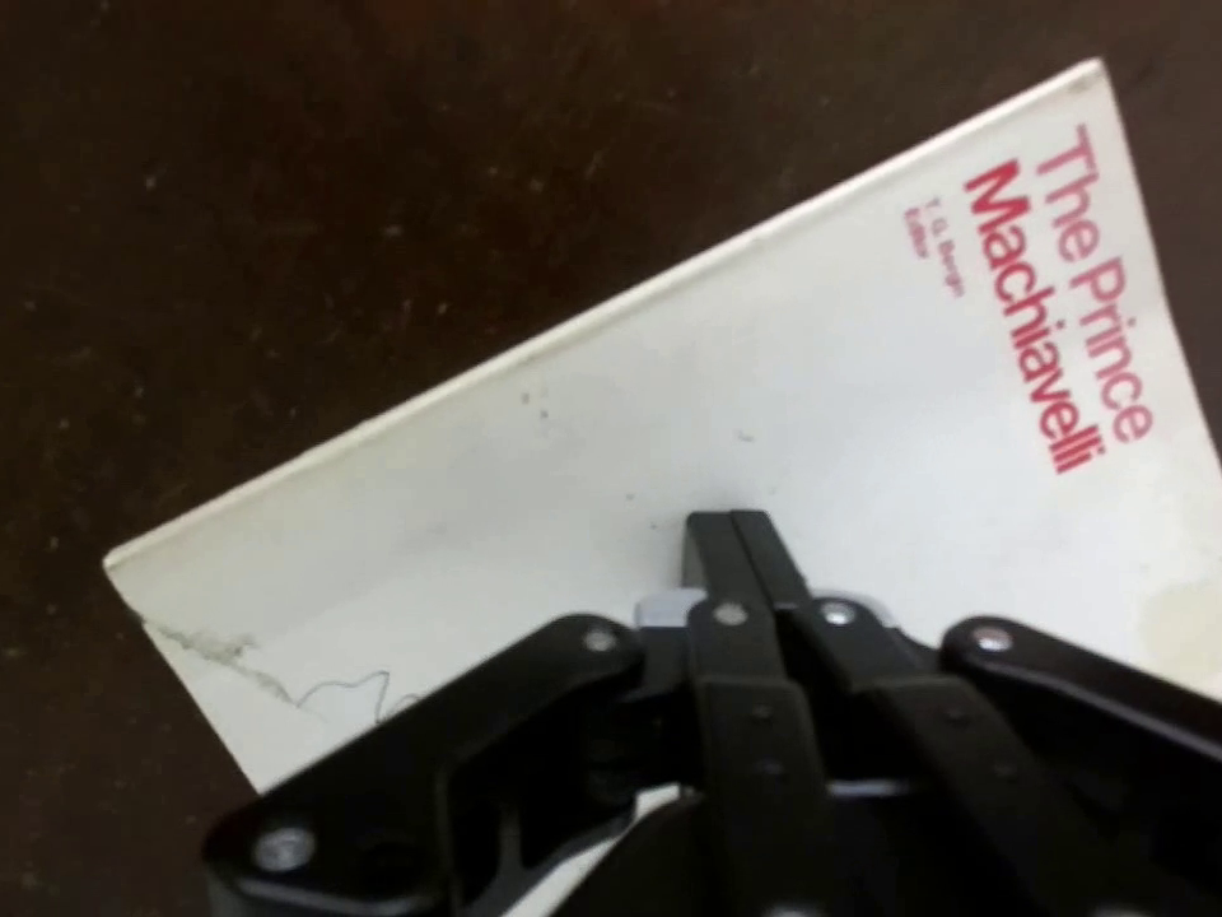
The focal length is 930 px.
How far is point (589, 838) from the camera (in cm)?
11.8
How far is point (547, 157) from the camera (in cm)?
15.6
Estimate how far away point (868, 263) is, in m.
0.16
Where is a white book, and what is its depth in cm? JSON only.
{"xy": [896, 373], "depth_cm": 16.9}
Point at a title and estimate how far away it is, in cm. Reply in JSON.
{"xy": [1072, 316], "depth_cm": 16.8}
